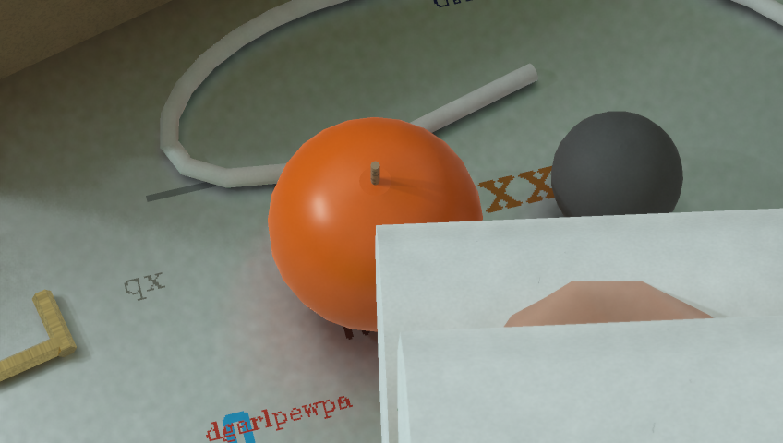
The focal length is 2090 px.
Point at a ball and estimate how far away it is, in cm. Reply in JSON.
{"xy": [616, 167], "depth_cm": 61.5}
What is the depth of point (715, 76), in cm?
67.2
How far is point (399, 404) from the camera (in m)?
0.328
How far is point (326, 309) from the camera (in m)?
0.604
